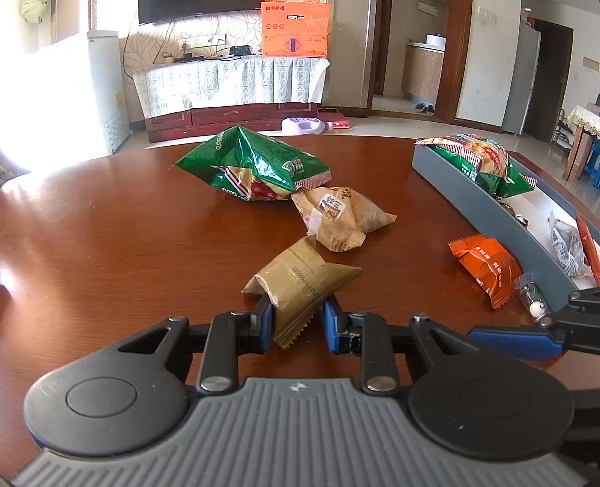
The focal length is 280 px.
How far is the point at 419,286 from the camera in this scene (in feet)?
0.643

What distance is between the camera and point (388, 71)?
3.166 m

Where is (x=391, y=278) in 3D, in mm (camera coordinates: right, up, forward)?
(69, -33, 202)

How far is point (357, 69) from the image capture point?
77.21 inches

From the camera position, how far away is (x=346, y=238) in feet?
0.662

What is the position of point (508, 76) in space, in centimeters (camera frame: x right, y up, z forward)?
(236.3, 179.8, 211.3)

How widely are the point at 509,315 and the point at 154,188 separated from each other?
0.378 metres

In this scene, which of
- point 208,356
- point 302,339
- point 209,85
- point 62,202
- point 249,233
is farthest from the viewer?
point 209,85

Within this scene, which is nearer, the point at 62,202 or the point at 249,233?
the point at 249,233

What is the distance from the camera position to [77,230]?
231 mm

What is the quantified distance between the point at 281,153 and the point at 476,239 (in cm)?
18.6

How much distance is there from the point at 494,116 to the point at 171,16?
11.014 feet

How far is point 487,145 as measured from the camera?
0.255 m

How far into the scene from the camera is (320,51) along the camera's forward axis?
148.5 centimetres

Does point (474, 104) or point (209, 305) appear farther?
point (474, 104)

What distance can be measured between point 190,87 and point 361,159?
1.611 metres

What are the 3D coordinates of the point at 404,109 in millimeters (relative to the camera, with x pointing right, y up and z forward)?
(1140, 1374, 2689)

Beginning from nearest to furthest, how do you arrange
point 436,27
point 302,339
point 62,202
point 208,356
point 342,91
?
point 208,356
point 302,339
point 62,202
point 342,91
point 436,27

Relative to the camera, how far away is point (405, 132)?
2.000 m

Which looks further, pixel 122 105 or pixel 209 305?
pixel 122 105

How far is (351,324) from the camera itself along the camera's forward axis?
0.356ft

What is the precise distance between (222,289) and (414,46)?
12.730 ft

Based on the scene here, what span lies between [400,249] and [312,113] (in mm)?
1764
